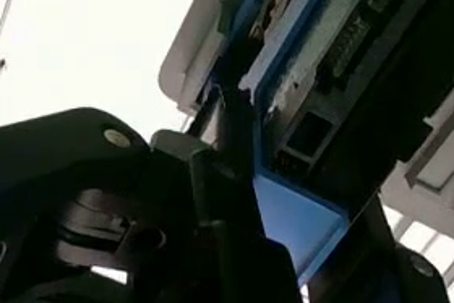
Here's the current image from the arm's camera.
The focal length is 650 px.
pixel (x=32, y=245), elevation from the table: 7.2 in
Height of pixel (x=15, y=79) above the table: 0.0 in
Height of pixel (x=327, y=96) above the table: 6.2 in
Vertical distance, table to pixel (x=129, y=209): 6.9 in
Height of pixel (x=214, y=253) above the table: 7.6 in
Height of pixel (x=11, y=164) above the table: 7.3 in
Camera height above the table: 10.4 in
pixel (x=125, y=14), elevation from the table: 0.0 in
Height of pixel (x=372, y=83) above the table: 6.3 in
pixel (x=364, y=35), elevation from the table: 6.2 in
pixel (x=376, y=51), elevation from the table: 6.3 in
